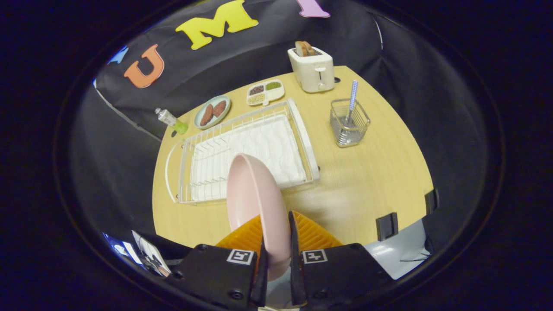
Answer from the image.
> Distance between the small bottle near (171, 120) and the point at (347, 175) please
0.71 m
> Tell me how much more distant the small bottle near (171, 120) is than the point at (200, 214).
0.10 m
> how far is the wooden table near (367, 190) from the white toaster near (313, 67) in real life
0.43 m
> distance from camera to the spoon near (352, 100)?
0.26 m
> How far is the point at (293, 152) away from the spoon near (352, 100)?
0.21 m
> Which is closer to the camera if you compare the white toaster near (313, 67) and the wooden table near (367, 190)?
the wooden table
